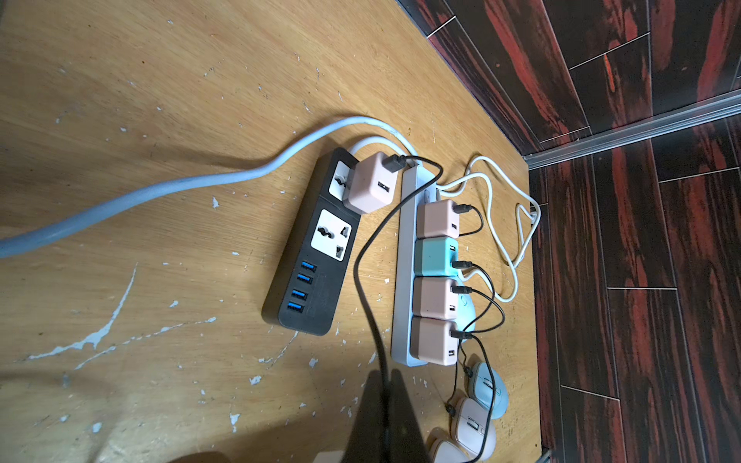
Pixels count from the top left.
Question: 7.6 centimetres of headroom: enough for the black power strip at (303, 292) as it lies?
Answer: yes

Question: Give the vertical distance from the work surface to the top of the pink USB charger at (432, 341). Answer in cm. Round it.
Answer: 7 centimetres

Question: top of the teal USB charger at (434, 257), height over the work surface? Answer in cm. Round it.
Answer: 7 centimetres

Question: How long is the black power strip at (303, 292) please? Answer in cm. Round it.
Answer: 15 centimetres

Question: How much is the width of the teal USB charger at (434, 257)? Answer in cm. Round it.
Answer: 5 centimetres

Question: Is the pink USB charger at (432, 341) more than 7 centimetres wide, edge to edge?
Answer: no

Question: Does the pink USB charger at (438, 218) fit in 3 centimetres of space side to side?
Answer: no

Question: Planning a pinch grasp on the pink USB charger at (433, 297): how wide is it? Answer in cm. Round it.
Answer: 5 centimetres

